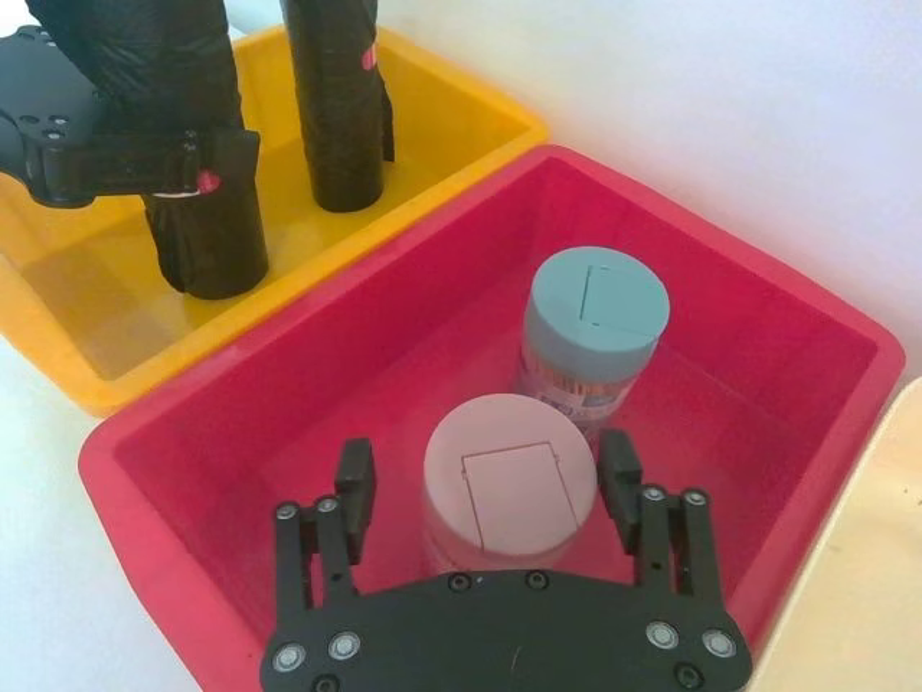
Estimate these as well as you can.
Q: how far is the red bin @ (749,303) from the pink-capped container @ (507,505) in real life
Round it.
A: Estimated: 15cm.
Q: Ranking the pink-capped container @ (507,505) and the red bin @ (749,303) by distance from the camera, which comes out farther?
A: The red bin sits farther back.
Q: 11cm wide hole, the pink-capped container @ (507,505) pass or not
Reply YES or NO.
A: YES
